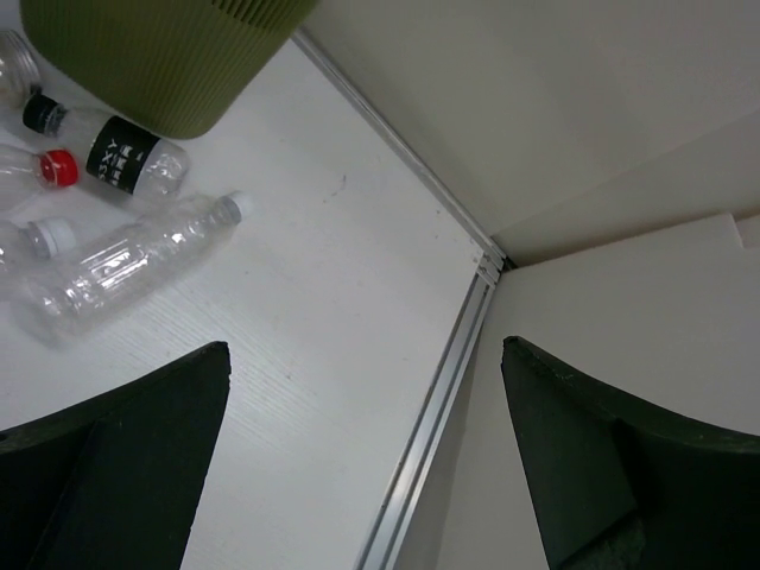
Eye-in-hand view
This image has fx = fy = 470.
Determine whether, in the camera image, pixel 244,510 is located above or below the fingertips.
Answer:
below
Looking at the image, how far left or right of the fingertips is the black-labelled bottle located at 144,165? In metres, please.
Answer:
0.208 left
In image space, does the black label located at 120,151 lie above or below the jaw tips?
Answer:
above
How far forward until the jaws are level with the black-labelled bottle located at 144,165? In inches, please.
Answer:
10.8
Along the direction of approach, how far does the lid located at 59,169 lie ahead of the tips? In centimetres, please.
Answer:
25.9
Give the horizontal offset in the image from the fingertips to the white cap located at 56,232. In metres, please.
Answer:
0.260 left
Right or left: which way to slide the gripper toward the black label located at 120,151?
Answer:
left
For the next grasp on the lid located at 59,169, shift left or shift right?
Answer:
left
